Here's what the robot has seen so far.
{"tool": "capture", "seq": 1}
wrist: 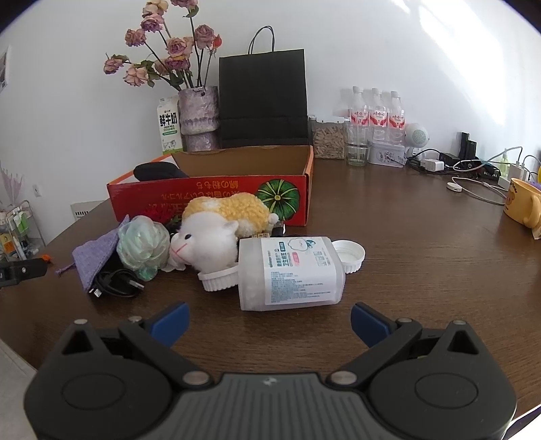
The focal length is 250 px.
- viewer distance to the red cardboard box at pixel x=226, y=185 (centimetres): 31.6
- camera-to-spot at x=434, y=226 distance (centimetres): 32.7
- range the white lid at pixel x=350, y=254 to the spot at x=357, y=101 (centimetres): 61.6
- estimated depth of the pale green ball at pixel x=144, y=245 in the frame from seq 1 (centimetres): 22.9
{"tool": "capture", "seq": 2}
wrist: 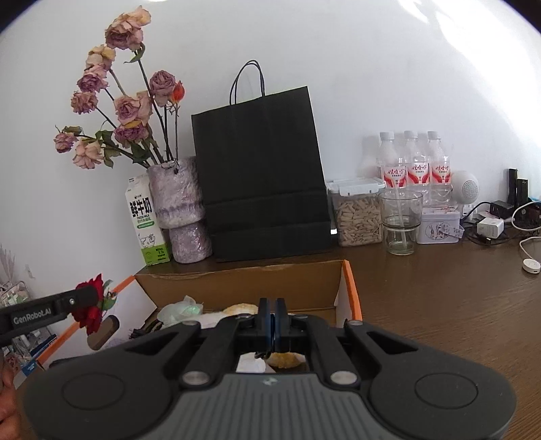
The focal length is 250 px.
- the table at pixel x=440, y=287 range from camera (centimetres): 30.2
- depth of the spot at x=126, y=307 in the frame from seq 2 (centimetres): 32.8
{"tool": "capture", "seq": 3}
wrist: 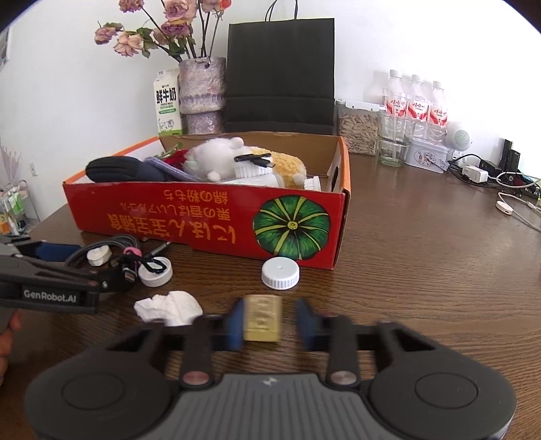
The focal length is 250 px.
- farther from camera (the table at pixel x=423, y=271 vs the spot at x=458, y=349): table at pixel x=423, y=271
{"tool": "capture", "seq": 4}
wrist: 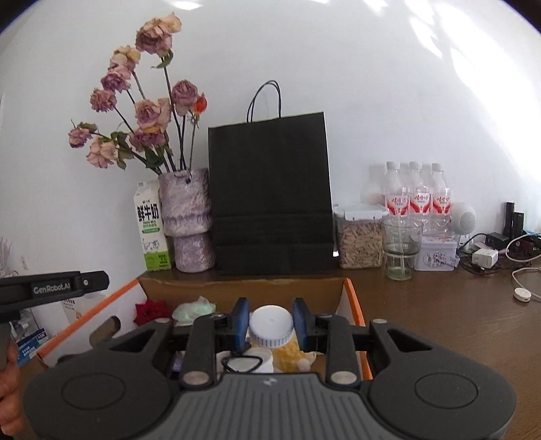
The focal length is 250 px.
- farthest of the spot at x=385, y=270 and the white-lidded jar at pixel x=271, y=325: spot at x=385, y=270
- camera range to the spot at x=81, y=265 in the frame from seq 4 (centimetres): 80.5
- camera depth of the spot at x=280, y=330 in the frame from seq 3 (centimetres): 16.1
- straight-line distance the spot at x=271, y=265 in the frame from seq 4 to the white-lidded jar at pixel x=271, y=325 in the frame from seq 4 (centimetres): 41.8
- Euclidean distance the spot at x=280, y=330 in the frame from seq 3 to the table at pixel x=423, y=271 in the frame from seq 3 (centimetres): 14.7
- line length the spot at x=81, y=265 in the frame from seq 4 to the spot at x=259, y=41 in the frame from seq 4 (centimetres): 100.4
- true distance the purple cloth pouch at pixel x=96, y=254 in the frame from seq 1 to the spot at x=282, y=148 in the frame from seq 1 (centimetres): 39.5
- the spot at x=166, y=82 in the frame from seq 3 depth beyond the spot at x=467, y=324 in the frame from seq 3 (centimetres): 38.4
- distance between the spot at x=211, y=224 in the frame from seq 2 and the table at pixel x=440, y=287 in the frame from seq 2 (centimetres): 44.8
